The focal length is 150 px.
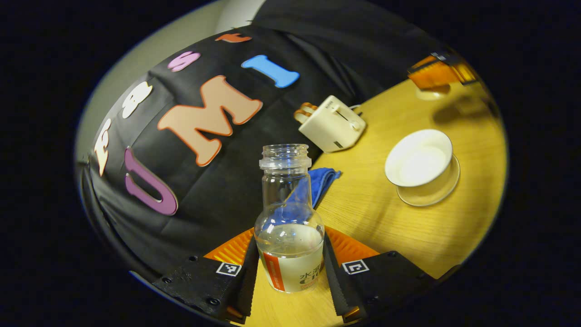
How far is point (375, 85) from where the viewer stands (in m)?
0.452

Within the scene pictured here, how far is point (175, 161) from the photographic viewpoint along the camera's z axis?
1.074 ft

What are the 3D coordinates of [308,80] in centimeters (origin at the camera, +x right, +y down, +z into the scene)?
(7.0, -38.2, 47.8)

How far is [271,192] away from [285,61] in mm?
632

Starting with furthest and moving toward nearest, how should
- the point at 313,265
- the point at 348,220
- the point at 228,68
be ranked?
the point at 228,68
the point at 348,220
the point at 313,265

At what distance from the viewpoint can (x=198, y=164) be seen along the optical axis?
0.352 meters

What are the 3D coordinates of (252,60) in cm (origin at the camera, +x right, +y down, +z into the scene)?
(-14.9, -47.2, 41.3)

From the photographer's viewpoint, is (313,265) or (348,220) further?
(348,220)

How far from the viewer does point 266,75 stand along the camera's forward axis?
1.408 ft

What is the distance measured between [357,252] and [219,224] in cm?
41.9

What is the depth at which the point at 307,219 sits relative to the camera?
0.092 meters

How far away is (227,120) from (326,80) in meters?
0.422

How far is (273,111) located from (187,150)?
298 mm

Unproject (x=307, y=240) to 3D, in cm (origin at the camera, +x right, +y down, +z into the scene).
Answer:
(1.2, 5.6, 8.4)

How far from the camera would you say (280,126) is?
44.0cm

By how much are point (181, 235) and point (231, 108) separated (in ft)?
1.634

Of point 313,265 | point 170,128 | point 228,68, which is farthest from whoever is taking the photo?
point 228,68

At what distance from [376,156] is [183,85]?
0.626 metres

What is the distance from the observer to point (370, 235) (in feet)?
0.391

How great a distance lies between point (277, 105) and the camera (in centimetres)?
43.9

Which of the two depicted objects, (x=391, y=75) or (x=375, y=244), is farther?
(x=391, y=75)

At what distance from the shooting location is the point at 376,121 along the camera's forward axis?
31.6 centimetres
